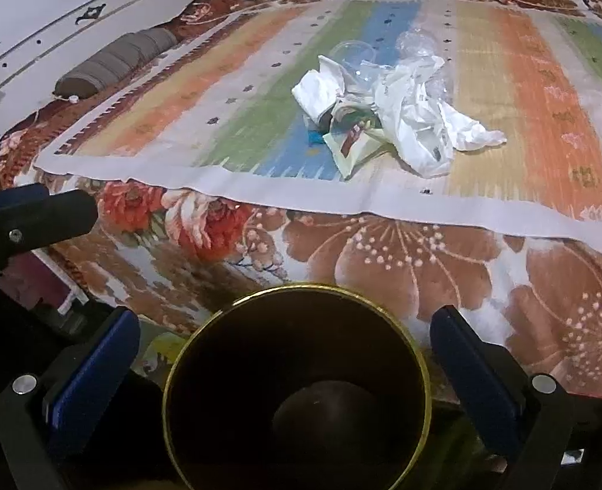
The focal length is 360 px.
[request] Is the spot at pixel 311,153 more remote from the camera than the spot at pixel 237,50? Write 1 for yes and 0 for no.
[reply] 0
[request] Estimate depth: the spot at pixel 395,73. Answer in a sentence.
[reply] The distance from the camera to the spot at pixel 395,73 is 13.4in.
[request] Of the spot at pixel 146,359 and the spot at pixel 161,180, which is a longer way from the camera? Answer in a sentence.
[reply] Checking the spot at pixel 146,359 against the spot at pixel 161,180, the farther from the camera turns out to be the spot at pixel 146,359.
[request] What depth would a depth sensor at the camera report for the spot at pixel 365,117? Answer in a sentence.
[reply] The depth at the spot at pixel 365,117 is 14.1in.
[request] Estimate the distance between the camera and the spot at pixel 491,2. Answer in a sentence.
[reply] Measured from the camera, the spot at pixel 491,2 is 29.7in away.
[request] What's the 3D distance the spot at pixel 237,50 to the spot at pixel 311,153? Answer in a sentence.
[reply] The direct distance between the spot at pixel 237,50 and the spot at pixel 311,153 works out to 20.5in.
